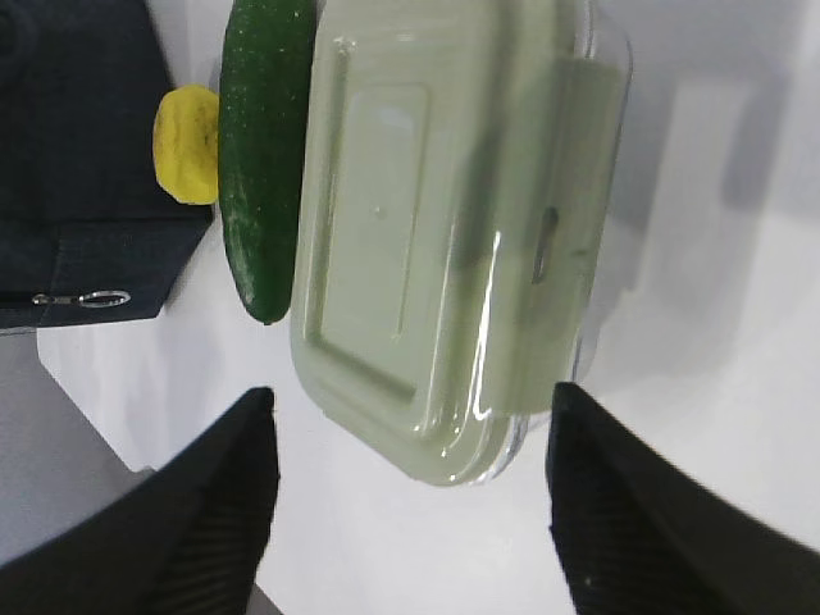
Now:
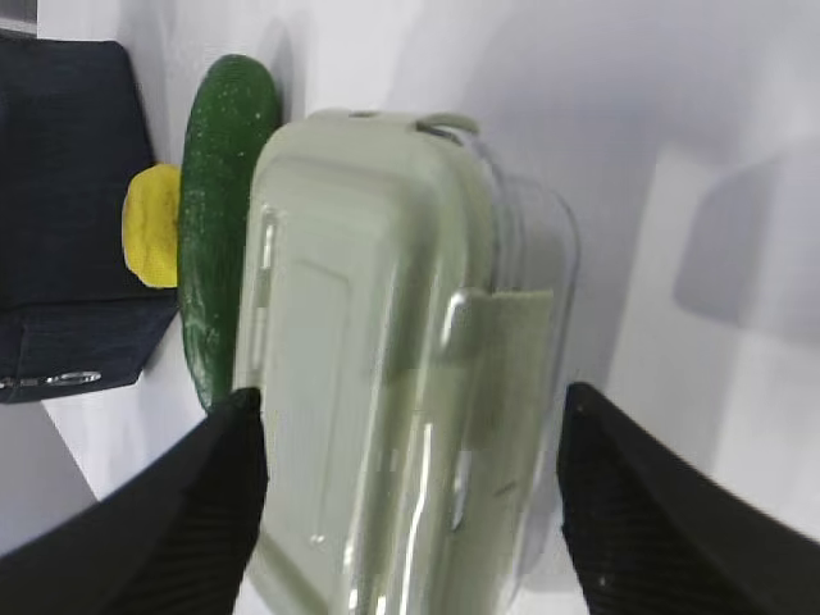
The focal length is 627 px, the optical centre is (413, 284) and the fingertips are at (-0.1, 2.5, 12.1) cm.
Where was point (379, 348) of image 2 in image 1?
[465, 122]
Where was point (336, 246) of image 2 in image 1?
[414, 61]
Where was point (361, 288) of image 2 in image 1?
[443, 86]
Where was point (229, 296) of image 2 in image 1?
[271, 187]
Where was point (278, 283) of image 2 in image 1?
[351, 115]
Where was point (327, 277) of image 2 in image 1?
[404, 88]
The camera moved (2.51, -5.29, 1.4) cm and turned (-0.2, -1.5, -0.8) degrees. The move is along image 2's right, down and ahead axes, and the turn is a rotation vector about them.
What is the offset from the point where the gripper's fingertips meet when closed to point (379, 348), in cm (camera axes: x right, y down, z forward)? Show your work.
In image 1: (465, 122)
Lens distortion: small
With the camera's turn undone = (465, 122) rotated by (0.2, 1.5, 0.8) degrees = (484, 120)
Parallax in y = 120 - 348 = -228 px
Pixels from centre = 120 - 284 = -164 px
Depth = (focal length * move down - pixels from centre * move ahead) / parallax = (627 * (-5.29) - (-164) * 1.4) / (-228) = (-3316.83 - (-229.6)) / (-228) = -3087.23 / (-228) = 13.5 cm
Right of the camera = (x - centre x) * depth / focal length = (379 - 413) * 13.5 / 627 = -0.7 cm
Down from the camera = (y - centre y) * depth / focal length = (348 - 284) * 13.5 / 627 = 1.4 cm
From the fingertips = (right, down, depth) - fingertips = (-0.7, 1.4, 13.5) - (-0.1, 2.5, 12.1) = (-0.6, -1.1, 1.4) cm
Would the fingertips close on that exact spot? no
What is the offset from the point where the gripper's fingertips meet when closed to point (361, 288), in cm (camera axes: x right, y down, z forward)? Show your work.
In image 1: (443, 86)
Lens distortion: small
With the camera's turn undone = (443, 86) rotated by (0.2, 1.5, 0.8) degrees = (462, 84)
Parallax in y = 84 - 288 = -204 px
Pixels from centre = 84 - 284 = -200 px
Depth = (focal length * move down - pixels from centre * move ahead) / parallax = (627 * (-5.29) - (-200) * 1.4) / (-204) = (-3316.83 - (-280)) / (-204) = -3036.83 / (-204) = 14.9 cm
Right of the camera = (x - centre x) * depth / focal length = (361 - 413) * 14.9 / 627 = -1.2 cm
Down from the camera = (y - centre y) * depth / focal length = (288 - 284) * 14.9 / 627 = 0.1 cm
From the fingertips = (right, down, depth) - fingertips = (-1.2, 0.1, 14.9) - (-0.1, 2.5, 12.1) = (-1.1, -2.4, 2.8) cm
Would the fingertips close on that exact spot? no
